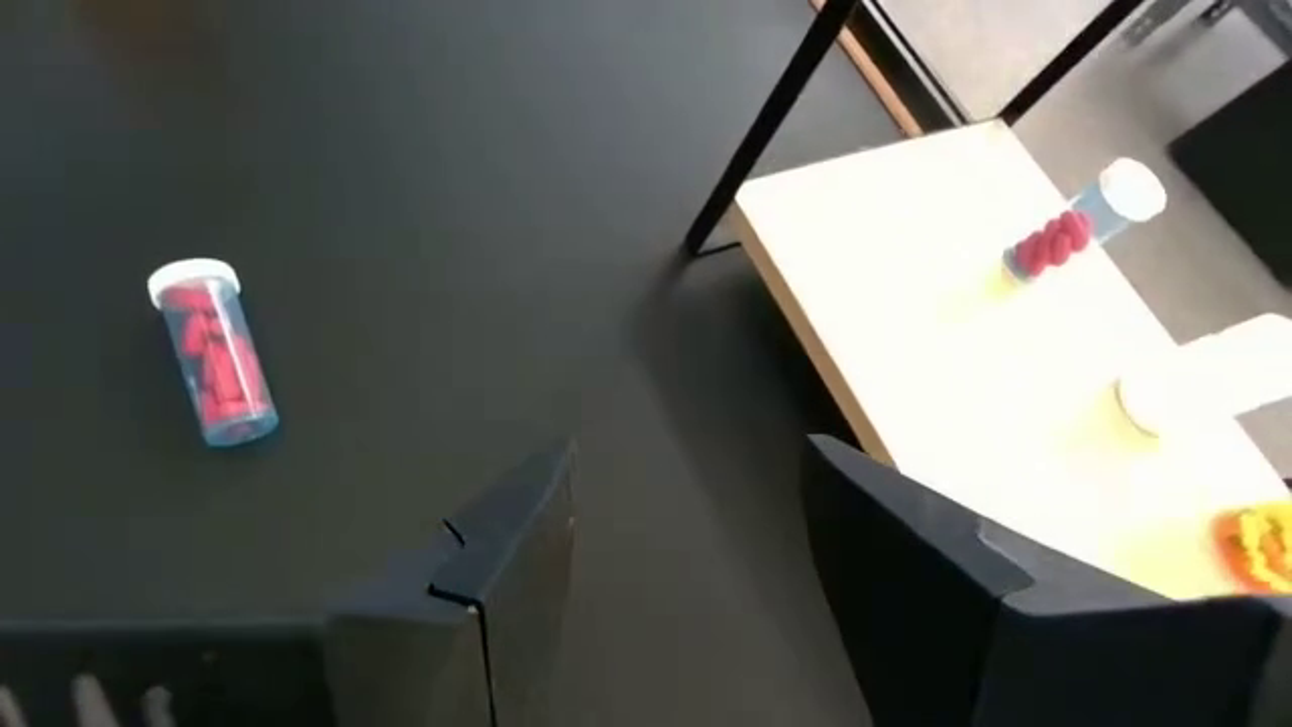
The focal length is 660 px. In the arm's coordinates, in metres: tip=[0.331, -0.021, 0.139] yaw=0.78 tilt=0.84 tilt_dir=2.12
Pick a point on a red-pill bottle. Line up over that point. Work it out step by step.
Red-pill bottle: at (194, 285)
Going straight down, the gripper lands at: (571, 586)
Gap right in the picture ~ -0.140 m
Gap up in the picture ~ 0.089 m
Picture right, in the arm's axes = (cos(yaw), sin(yaw)) = (cos(0.78), sin(0.78)) = (0.711, 0.703)
Picture up, in the arm's axes = (-sin(yaw), cos(yaw)) = (-0.703, 0.711)
Move = gap right * picture right + gap up * picture up = -0.140 * (0.711, 0.703) + 0.089 * (-0.703, 0.711) = (-0.162, -0.035) m
Goal = tip + move = (0.331, -0.021) + (-0.162, -0.035) = (0.169, -0.056) m
Length of the move = sqrt((-0.162)**2 + (-0.035)**2) = 0.166 m
Lined up before the move (within 0.02 m)? 0.166 >= 0.02, so no
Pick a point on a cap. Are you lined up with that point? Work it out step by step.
Cap: at (1133, 188)
Going straight down, the gripper lands at: (571, 586)
Gap right in the picture ~ 0.213 m
Gap up in the picture ~ 0.152 m
Picture right, in the arm's axes = (cos(yaw), sin(yaw)) = (cos(0.78), sin(0.78)) = (0.711, 0.703)
Picture up, in the arm's axes = (-sin(yaw), cos(yaw)) = (-0.703, 0.711)
Move = gap right * picture right + gap up * picture up = 0.213 * (0.711, 0.703) + 0.152 * (-0.703, 0.711) = (0.045, 0.258) m
Goal = tip + move = (0.331, -0.021) + (0.045, 0.258) = (0.376, 0.237) m
Length of the move = sqrt(0.045**2 + 0.258**2) = 0.262 m
Lined up (within 0.02 m)? 0.262 >= 0.02, so no
